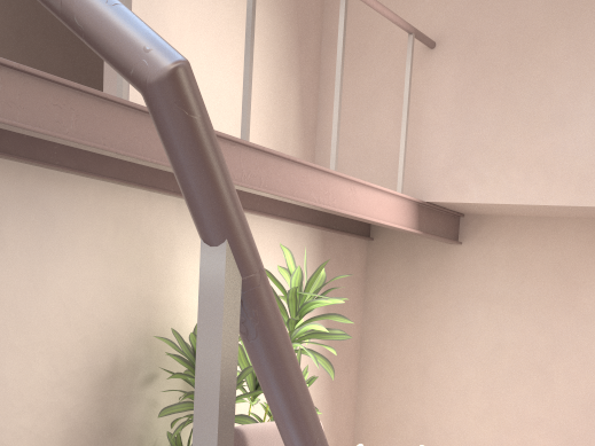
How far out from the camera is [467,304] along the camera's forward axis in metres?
7.37

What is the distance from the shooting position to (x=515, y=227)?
7.26 m

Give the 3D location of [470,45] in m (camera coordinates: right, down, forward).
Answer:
(1.08, -1.07, 6.84)

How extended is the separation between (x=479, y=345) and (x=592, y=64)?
2000mm

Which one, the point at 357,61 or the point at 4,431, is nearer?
the point at 4,431

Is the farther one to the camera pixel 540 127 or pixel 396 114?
pixel 396 114

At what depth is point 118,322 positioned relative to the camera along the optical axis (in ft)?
17.7

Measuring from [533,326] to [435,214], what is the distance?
3.34 ft

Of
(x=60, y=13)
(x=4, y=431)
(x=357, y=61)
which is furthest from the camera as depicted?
(x=357, y=61)

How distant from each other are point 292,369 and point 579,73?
18.6ft

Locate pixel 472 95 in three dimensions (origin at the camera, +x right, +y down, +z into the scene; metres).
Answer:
(1.09, -0.77, 6.79)

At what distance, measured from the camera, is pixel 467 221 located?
7441mm

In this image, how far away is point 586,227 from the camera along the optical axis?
276 inches

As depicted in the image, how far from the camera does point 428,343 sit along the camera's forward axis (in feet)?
24.6

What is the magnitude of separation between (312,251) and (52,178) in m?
2.42

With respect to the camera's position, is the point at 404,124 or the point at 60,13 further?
the point at 404,124

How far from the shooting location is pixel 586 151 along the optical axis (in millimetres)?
6391

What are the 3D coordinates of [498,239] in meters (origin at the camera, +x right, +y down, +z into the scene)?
(1.38, 0.10, 7.31)

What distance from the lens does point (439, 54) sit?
6934mm

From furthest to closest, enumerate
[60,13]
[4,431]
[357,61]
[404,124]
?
[357,61] > [404,124] > [4,431] > [60,13]

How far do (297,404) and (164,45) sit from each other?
402mm

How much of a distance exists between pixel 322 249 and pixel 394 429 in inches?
56.7

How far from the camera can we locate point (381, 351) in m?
7.66
